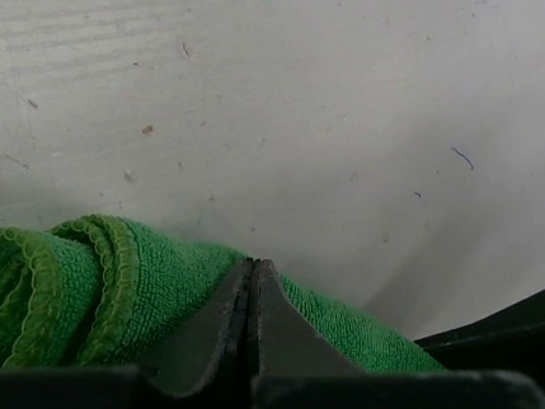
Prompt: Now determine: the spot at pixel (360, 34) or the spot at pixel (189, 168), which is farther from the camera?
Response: spot at pixel (360, 34)

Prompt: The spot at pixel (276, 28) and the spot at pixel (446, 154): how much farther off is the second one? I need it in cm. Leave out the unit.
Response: 7.2

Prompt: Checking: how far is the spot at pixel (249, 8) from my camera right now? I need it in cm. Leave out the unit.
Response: 16.9

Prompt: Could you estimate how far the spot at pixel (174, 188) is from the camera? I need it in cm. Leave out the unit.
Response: 15.6

